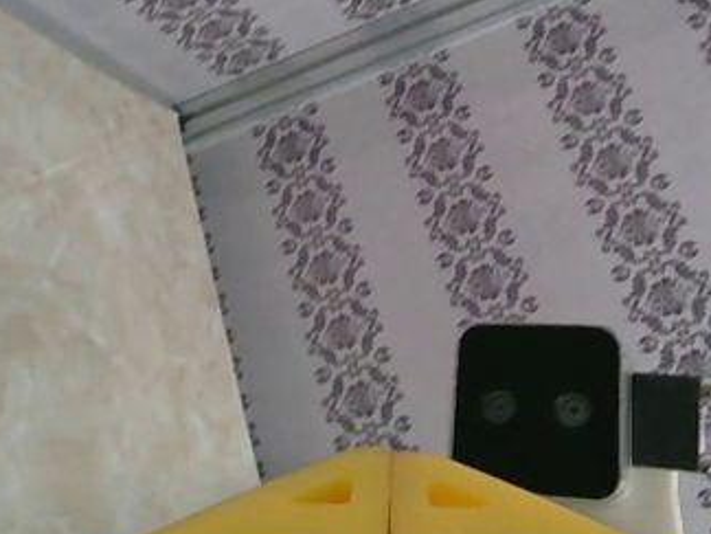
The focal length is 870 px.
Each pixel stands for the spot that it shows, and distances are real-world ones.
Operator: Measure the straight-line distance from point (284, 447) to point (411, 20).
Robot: 39.2 cm
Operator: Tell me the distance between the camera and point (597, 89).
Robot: 72.3 cm
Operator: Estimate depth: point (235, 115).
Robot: 81.4 cm
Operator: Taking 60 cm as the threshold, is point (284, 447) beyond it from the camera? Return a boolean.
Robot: True
